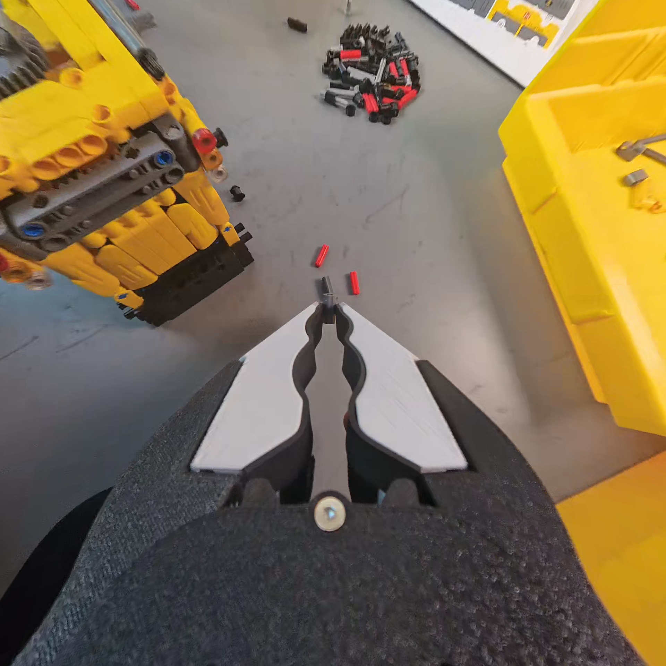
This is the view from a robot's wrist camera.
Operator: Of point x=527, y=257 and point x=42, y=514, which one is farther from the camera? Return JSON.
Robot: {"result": "point x=527, y=257"}
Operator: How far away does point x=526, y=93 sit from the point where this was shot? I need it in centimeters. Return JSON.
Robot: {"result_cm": 16.8}
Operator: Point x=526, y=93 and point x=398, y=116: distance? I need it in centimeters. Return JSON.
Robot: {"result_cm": 8.9}
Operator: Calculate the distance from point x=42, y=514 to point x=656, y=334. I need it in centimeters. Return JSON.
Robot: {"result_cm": 40.3}
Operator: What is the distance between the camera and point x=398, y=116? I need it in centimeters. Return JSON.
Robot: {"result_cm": 22.3}
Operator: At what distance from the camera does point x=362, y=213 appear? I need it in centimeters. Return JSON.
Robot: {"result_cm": 20.5}
